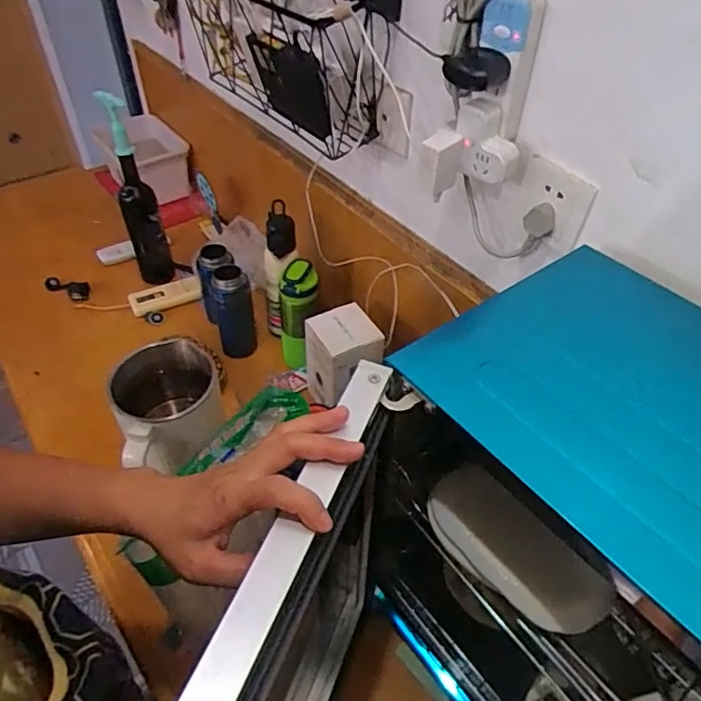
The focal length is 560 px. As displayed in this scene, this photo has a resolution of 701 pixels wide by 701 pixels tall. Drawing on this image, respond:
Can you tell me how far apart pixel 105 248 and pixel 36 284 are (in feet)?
0.521

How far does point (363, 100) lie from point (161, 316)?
1.962 feet

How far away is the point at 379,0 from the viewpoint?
68.3cm

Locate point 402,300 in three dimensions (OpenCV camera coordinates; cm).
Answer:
(8.3, -7.9, 89.3)

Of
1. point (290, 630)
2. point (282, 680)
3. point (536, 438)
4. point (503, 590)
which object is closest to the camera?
point (290, 630)

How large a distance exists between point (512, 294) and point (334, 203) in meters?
0.655

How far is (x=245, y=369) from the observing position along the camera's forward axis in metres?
1.056

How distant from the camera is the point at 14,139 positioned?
2090 mm

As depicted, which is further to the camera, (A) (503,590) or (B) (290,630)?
(A) (503,590)

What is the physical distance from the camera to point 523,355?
1.465ft

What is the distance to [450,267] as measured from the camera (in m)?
0.801

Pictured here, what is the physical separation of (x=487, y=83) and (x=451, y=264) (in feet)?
0.913

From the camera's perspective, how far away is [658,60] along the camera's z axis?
0.498 meters

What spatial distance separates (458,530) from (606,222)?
342 mm

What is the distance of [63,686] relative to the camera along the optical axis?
29.8 cm

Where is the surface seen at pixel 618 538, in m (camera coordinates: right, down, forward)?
(0.166, 0.117, 0.349)

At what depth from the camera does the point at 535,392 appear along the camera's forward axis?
427mm

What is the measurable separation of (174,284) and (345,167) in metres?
0.476

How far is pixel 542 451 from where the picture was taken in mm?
393

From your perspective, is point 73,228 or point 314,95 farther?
point 73,228

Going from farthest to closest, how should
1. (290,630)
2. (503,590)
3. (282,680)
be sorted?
1. (282,680)
2. (503,590)
3. (290,630)

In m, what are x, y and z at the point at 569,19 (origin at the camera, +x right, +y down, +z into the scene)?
(0.209, -0.317, 0.538)

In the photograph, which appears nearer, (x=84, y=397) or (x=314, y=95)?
(x=314, y=95)
